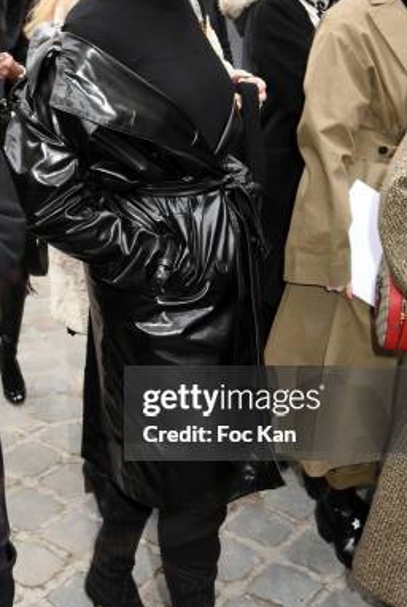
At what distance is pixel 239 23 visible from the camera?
3.99m

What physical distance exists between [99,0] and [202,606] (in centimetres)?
158

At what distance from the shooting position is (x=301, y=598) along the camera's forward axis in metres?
2.93

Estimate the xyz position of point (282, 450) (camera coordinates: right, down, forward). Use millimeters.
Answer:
(303, 564, 3450)

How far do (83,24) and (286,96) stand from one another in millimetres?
1302

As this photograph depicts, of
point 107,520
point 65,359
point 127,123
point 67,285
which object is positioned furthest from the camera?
point 65,359

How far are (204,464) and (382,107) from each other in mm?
1294

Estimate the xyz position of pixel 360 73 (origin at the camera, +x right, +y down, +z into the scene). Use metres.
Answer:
(0.49, -0.72, 2.74)

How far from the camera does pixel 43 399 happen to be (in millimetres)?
4253

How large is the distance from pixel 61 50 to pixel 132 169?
32 cm

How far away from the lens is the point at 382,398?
9.99ft

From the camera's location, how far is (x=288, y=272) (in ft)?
9.81

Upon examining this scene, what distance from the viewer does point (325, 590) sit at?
9.75ft

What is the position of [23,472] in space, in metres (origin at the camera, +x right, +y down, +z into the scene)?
(-0.73, 0.69, 3.64)

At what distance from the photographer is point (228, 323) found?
2197 millimetres

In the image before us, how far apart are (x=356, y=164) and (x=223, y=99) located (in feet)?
2.51

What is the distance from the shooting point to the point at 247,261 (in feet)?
7.18

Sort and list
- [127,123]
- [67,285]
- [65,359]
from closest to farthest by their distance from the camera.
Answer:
[127,123] → [67,285] → [65,359]

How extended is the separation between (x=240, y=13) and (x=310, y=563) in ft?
7.63

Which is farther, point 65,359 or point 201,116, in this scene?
point 65,359

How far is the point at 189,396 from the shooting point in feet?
7.21

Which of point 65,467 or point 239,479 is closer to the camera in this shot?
point 239,479

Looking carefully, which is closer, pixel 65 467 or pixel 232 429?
pixel 232 429
